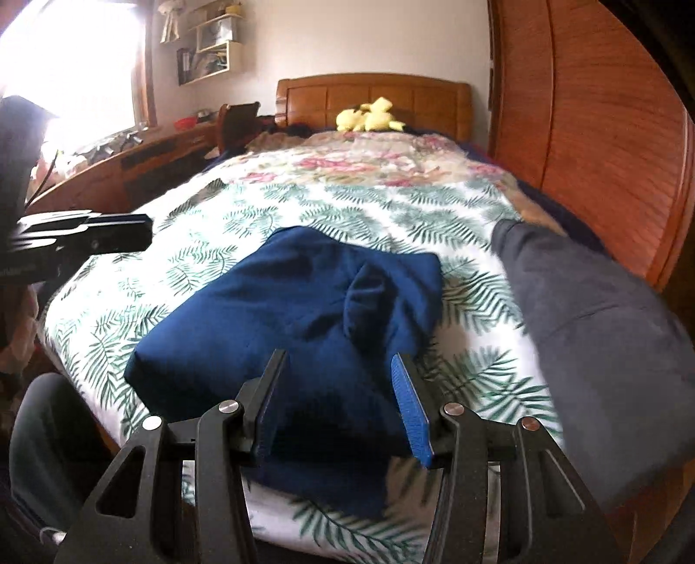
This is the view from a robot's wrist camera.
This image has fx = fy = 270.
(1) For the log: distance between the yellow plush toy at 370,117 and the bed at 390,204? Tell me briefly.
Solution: Straight line: 1268 millimeters.
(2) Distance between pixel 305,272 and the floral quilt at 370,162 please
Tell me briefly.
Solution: Roughly 936 millimeters in a straight line.
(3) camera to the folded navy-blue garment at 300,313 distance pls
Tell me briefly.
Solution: About 233 millimeters from the camera.
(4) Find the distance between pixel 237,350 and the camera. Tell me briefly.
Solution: Close to 175 millimeters.
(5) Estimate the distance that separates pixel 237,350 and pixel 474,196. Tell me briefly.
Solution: 647 millimeters
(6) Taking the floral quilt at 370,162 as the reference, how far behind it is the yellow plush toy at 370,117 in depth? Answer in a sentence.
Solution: My estimate is 443 millimeters.
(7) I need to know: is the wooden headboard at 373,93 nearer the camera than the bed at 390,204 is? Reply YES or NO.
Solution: NO
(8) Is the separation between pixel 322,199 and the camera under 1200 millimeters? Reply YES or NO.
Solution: YES
